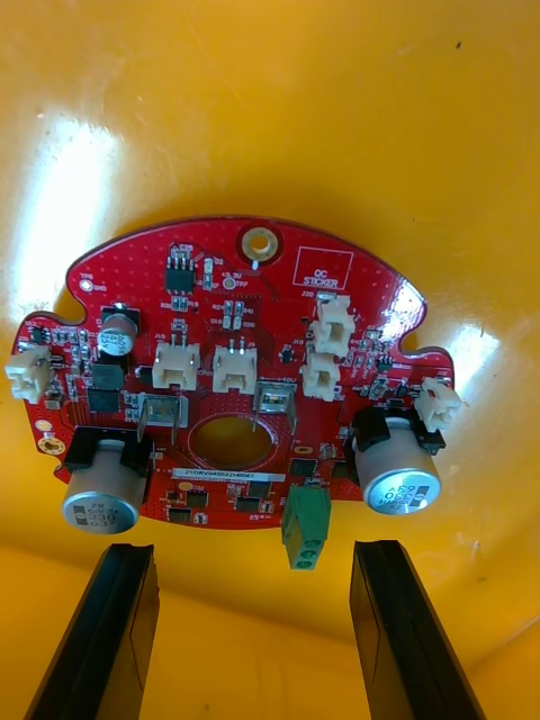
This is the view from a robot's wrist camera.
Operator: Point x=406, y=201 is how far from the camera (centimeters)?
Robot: 8.7
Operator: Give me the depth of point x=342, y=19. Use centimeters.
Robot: 7.2
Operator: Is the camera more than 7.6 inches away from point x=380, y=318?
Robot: No
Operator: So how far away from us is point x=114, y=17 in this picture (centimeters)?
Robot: 7.1
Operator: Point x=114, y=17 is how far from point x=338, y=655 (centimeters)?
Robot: 19.2
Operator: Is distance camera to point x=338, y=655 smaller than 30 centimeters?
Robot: Yes
